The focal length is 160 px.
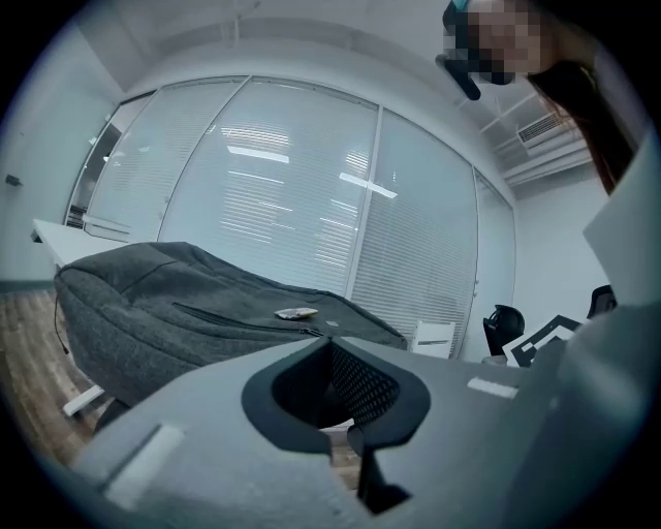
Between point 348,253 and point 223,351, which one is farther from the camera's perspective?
point 348,253

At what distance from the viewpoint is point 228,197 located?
2.317 ft

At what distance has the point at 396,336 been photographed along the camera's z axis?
226 mm

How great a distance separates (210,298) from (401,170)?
1.212 m

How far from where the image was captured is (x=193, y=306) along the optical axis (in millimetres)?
128

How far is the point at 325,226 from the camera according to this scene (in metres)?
0.814

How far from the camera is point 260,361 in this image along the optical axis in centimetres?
6.6

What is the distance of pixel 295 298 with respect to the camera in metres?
0.352

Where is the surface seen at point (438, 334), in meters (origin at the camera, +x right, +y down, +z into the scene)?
(0.681, 0.465, 0.823)

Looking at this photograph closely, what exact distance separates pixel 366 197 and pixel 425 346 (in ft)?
3.179

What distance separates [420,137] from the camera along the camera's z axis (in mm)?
1023

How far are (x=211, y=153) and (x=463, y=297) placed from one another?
2.040 m

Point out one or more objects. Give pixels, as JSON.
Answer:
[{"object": "backpack", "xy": [186, 300]}]

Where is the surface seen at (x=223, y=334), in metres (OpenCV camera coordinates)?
(-0.095, 0.064, 0.114)

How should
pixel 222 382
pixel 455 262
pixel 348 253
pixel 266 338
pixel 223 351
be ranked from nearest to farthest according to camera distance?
pixel 222 382 → pixel 223 351 → pixel 266 338 → pixel 348 253 → pixel 455 262

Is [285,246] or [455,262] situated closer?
[285,246]

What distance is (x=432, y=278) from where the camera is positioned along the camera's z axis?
943 millimetres

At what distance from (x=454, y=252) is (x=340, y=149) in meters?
1.111
